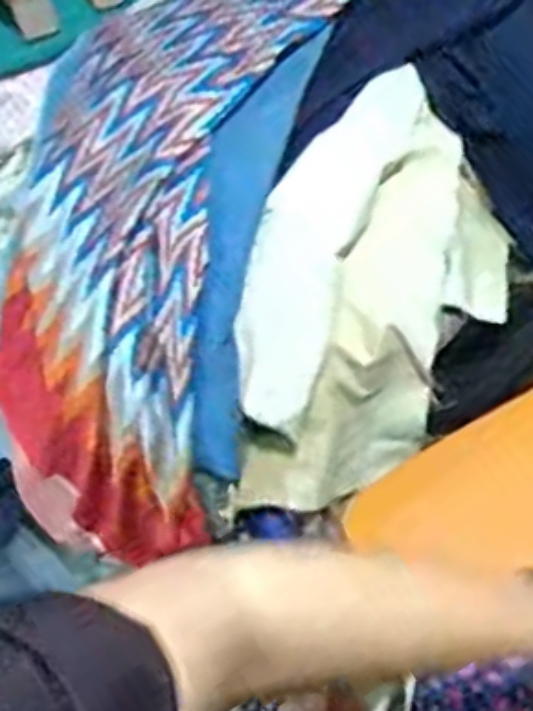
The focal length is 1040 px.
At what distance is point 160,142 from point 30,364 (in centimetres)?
26.3

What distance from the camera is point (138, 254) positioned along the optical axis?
3.106ft

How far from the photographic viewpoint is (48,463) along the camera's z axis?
3.489ft

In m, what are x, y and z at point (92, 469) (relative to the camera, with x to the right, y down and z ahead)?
(-0.169, 0.111, 1.027)

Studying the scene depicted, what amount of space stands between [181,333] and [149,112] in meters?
0.213

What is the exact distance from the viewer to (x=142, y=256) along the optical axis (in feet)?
3.102

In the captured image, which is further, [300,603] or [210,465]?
[210,465]

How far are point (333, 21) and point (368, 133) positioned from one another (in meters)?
0.129

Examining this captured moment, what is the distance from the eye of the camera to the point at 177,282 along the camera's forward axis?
93.2cm

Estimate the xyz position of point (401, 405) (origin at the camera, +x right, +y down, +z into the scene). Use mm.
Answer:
(129, 47, 982)

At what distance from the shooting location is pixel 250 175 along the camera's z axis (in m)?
0.948

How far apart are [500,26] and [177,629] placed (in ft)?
2.582

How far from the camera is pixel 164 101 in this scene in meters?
0.964

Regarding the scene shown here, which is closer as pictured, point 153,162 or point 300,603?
point 300,603

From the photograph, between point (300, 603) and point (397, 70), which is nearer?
point (300, 603)

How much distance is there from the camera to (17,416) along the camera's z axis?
3.552ft

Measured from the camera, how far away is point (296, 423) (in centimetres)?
95.5

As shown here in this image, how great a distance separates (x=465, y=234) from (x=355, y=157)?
126mm

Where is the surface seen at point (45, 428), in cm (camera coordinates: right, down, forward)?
(-22.1, 7.3, 105.4)

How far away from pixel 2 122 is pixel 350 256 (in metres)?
0.432

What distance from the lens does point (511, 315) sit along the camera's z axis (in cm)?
99.5
